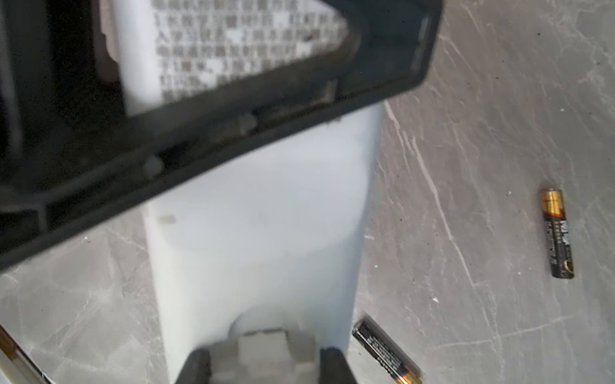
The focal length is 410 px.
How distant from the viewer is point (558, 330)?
9.68 inches

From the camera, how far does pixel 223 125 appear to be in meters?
0.063

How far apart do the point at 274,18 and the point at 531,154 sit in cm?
22.4

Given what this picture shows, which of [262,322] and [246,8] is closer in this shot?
[246,8]

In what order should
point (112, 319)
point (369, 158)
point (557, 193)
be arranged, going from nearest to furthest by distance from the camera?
point (369, 158) < point (557, 193) < point (112, 319)

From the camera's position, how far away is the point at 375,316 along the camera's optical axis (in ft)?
0.845

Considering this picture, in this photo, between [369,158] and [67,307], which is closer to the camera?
[369,158]

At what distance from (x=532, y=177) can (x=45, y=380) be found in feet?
1.113

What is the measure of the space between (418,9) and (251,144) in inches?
1.29

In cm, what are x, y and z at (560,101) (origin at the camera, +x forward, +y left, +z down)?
(24.2, -14.1, -5.0)

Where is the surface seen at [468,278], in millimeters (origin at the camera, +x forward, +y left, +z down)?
(251, -89, 43)

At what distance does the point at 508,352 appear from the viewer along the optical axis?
0.250 metres

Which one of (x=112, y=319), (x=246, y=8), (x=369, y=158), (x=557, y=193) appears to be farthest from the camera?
(x=112, y=319)

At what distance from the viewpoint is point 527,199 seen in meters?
0.246

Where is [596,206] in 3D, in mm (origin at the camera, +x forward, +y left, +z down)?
(242, -155, 5)

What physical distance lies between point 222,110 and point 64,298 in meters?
0.283

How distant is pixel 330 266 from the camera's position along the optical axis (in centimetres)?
9.4

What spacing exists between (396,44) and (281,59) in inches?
0.74

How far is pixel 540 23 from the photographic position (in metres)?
0.241

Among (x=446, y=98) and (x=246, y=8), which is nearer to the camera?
(x=246, y=8)

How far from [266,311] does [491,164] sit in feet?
0.636

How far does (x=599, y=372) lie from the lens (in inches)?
9.62

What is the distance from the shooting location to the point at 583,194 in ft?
0.794
